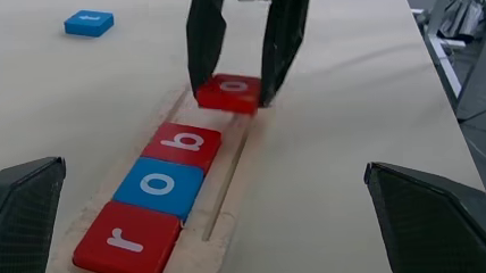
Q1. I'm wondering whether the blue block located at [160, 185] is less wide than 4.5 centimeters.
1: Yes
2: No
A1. 1

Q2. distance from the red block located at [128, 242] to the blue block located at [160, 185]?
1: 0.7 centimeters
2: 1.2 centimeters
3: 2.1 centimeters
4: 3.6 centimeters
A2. 4

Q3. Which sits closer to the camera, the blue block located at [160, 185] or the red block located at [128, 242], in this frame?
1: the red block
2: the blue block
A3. 1

